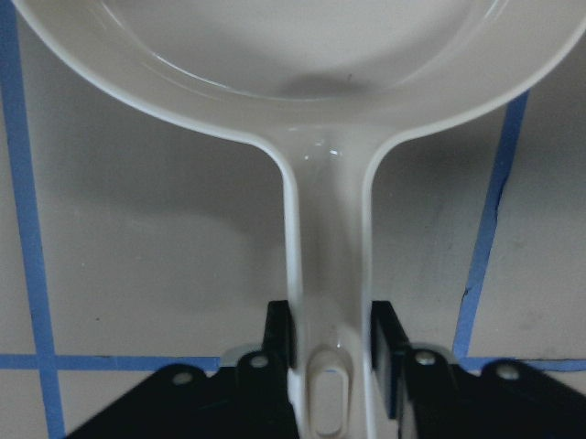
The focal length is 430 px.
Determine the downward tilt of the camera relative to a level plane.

~71°.

